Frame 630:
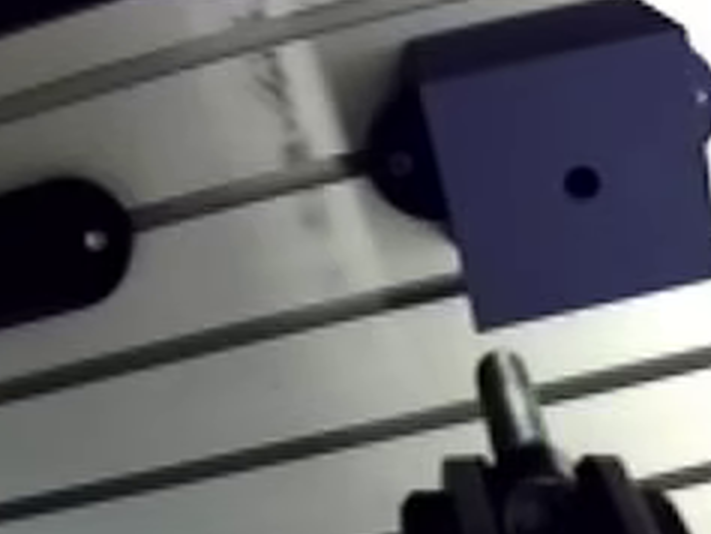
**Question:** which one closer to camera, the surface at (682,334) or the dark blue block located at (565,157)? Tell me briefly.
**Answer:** The dark blue block located at (565,157), it seems.

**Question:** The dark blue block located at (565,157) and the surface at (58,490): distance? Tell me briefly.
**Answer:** Estimated: 24.3 centimetres.

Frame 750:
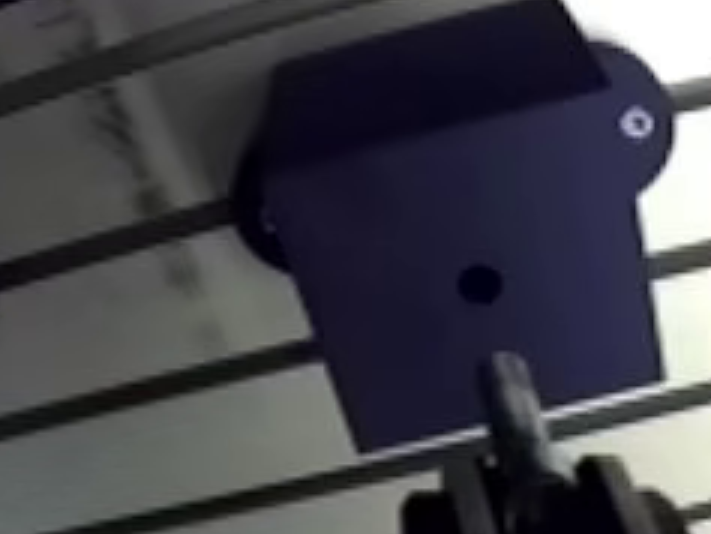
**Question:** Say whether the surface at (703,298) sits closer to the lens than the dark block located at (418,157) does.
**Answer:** No.

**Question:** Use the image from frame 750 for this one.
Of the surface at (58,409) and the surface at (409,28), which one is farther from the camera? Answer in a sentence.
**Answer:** That would be the surface at (58,409).

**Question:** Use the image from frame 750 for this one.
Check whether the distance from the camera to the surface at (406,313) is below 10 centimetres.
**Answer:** No.

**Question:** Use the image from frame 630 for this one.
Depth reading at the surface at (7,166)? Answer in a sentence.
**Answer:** I'd estimate 38.1 centimetres.

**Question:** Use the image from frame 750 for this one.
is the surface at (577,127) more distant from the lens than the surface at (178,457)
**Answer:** No.

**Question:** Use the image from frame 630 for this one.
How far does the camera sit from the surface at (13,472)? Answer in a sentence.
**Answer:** I'd estimate 42.5 centimetres.

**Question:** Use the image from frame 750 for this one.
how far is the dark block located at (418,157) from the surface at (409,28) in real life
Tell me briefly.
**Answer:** Straight line: 6.8 centimetres.

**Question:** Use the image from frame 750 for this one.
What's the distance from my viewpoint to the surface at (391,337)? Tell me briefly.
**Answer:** Close to 25.1 centimetres.

